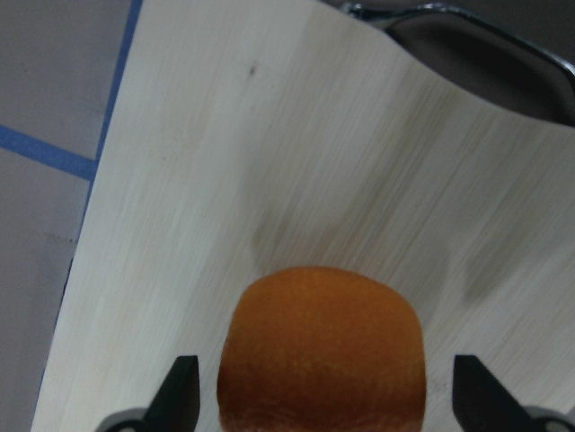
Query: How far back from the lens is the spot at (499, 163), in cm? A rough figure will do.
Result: 16 cm
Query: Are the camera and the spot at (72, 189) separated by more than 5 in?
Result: Yes
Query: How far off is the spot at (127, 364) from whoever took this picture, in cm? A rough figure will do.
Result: 20 cm
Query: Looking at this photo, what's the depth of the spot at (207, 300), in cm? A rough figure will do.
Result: 18 cm
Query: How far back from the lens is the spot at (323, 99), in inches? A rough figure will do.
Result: 6 in
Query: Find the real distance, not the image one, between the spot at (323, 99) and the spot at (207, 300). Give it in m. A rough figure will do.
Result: 0.10 m
